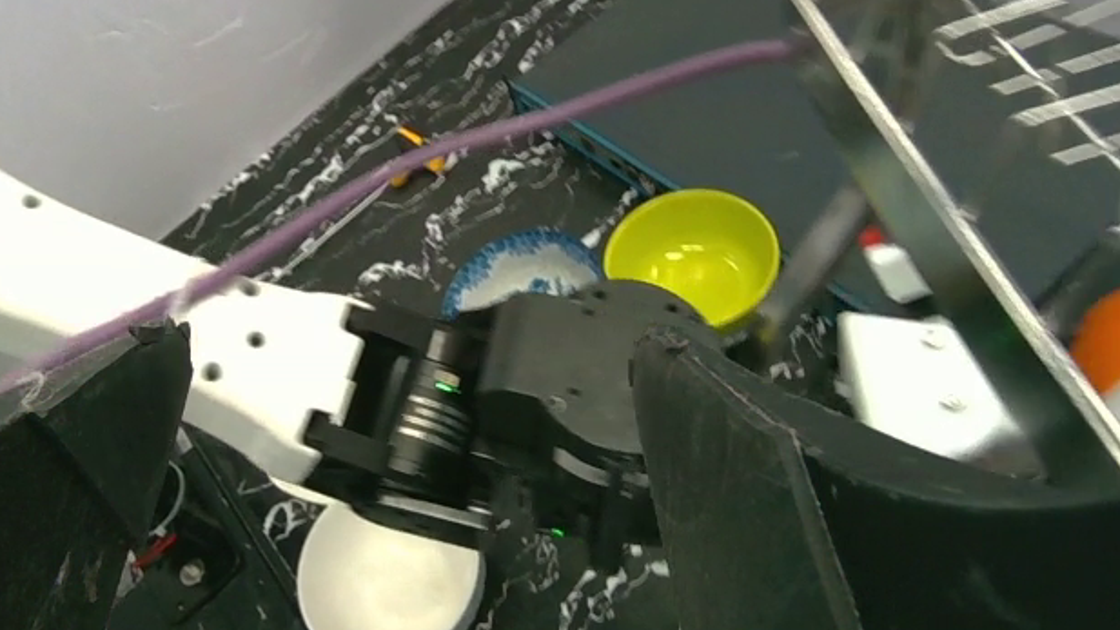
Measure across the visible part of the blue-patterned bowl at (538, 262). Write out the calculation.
Physical span ≈ 10.1 cm
Edge pixels: (453, 281), (592, 253)
Span in pixels = sqrt((592 - 453)^2 + (281 - 253)^2) = 142 px
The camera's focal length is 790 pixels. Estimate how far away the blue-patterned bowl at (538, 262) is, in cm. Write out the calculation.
Distance = focal length * physical span / span in pixels = 790 * 10.1 / 142 = 56.2 cm
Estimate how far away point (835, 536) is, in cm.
7.3
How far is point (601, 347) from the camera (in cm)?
23.3
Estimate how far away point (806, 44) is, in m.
0.215
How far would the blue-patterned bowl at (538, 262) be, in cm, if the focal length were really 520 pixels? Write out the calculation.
Distance = focal length * physical span / span in pixels = 520 * 10.1 / 142 = 37.0 cm
